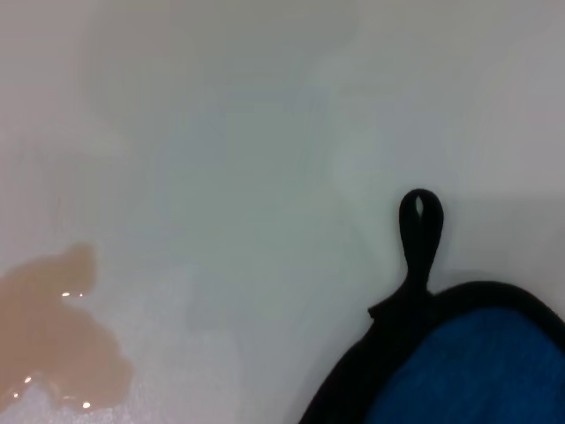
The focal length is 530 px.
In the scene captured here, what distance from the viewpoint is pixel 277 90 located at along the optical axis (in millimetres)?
208

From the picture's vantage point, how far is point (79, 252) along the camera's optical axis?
0.622ft

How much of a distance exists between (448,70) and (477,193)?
51 mm

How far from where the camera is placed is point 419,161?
0.204 metres

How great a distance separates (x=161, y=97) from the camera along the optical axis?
0.673 ft

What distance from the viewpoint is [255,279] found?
19.0cm

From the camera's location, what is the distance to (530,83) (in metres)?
0.214

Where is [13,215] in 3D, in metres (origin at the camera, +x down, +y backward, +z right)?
(0.001, -0.192, -0.097)

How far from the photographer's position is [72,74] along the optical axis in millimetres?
205

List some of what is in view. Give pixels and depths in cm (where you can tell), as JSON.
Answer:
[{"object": "rag", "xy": [459, 363]}, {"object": "stains", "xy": [53, 344], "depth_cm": 18.2}]

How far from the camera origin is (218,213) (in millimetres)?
195

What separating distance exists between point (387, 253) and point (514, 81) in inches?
3.46

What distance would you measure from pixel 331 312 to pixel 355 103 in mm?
81

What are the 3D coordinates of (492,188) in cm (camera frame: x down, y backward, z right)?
(-0.9, -20.3, 7.7)

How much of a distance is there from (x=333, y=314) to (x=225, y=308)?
0.125 ft
